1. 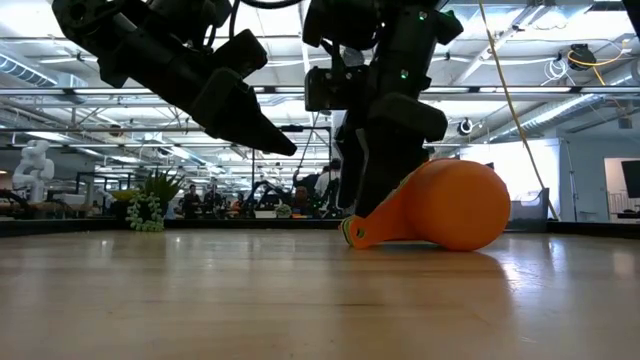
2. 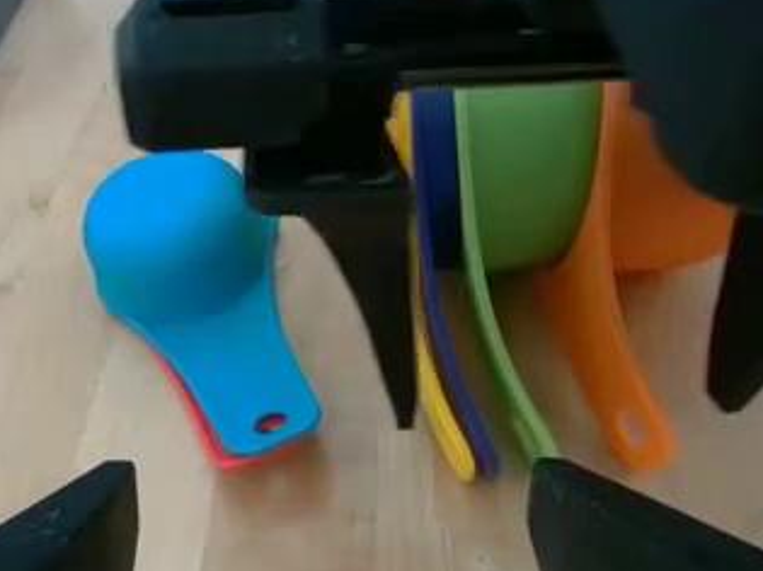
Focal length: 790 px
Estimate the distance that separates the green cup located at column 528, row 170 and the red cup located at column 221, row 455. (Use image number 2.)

113 mm

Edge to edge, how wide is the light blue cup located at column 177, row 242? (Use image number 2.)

55 mm

